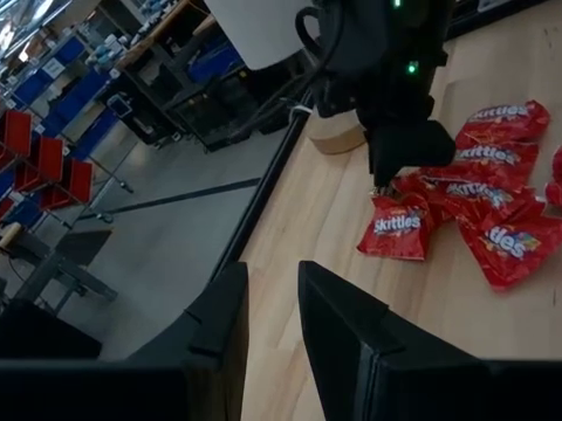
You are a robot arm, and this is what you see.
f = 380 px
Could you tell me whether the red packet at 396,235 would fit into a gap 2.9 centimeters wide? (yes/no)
no

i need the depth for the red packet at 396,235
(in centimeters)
39.1

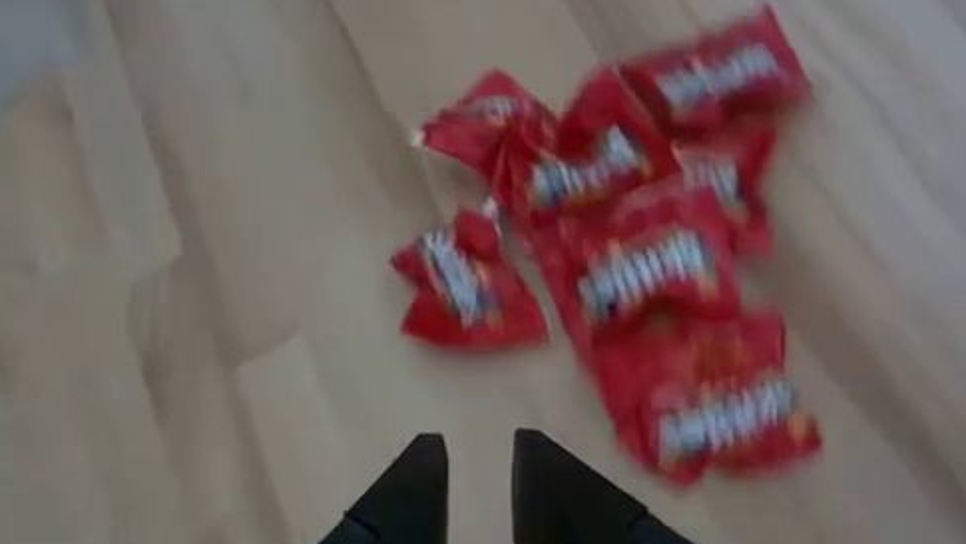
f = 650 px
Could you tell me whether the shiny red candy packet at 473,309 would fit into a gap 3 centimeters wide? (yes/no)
no

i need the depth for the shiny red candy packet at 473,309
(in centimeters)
30.2

